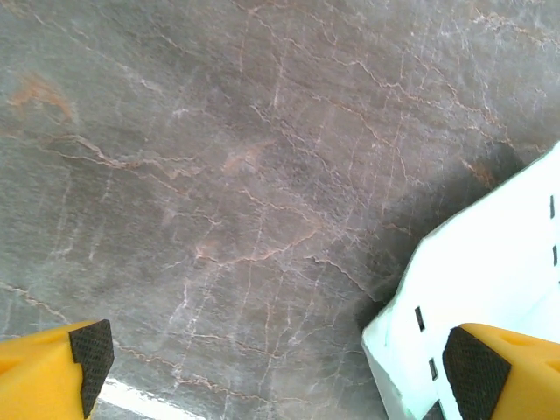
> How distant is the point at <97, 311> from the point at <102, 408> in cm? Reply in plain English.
~4.2 centimeters
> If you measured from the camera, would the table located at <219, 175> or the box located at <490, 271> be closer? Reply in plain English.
The table is the nearer one.
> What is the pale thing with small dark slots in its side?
An open box or basket
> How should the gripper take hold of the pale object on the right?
Gently pinch its thin rim
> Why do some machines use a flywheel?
A flywheel stores rotational energy and helps keep the machine's speed steady.
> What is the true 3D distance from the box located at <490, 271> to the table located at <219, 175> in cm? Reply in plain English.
That's roughly 19.8 centimeters.
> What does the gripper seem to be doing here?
It seems to be moving above a stone-patterned surface, close to a pale container with slots.
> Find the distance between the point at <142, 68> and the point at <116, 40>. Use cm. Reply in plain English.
Around 1.2 centimeters.
